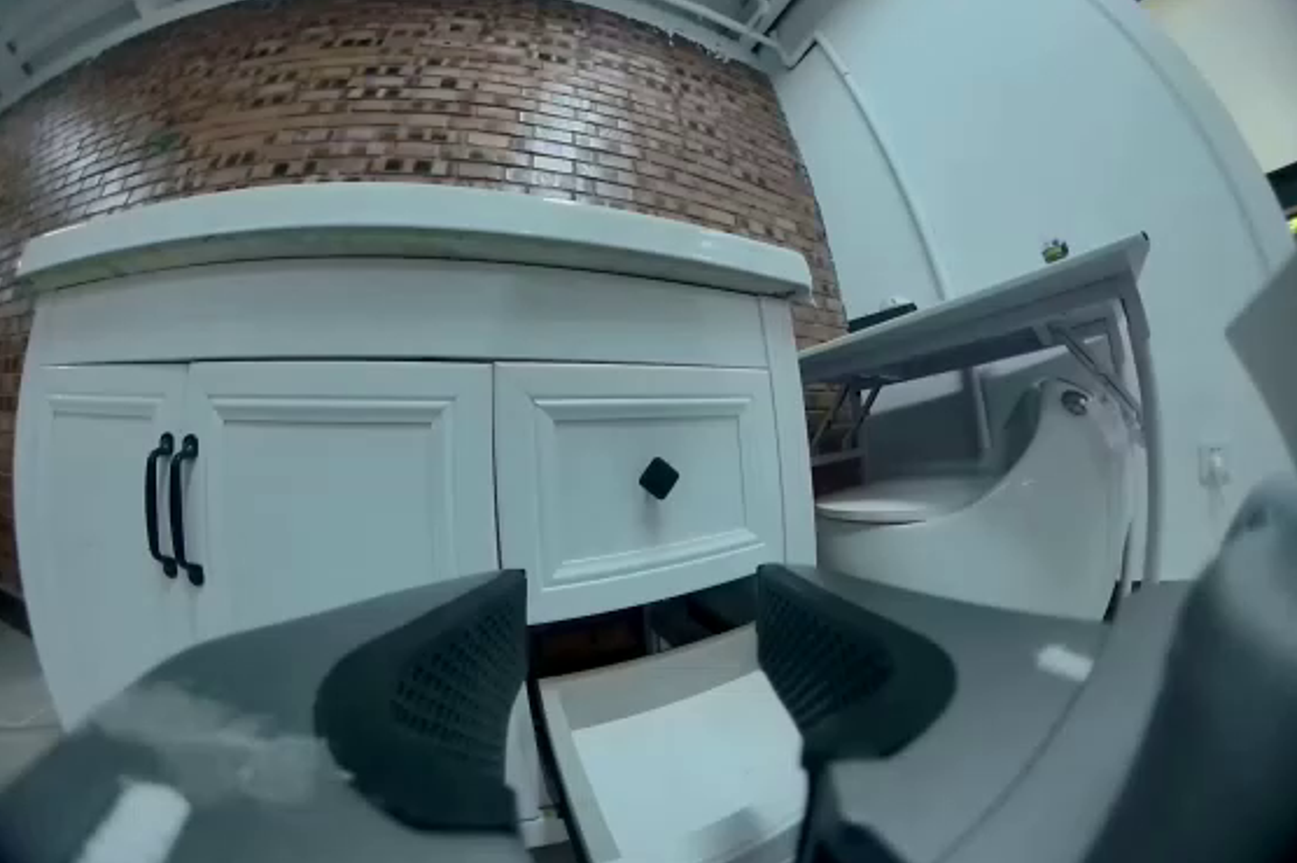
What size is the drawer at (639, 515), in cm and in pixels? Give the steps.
True size ≈ 21.8 cm
Opposite edges: (631, 366), (645, 601)
Size in pixels = √((645 − 631)² + (601 − 366)²) = 235 px
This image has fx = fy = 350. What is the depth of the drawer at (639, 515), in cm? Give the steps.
Depth = focal length × true size ÷ size in pixels = 350 × 21.8 ÷ 235 = 32.5 cm
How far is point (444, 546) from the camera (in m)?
0.245
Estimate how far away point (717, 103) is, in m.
1.023
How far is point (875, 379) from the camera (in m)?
0.726
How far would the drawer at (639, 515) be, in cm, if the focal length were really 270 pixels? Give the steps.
Depth = focal length × true size ÷ size in pixels = 270 × 21.8 ÷ 235 = 25.0 cm
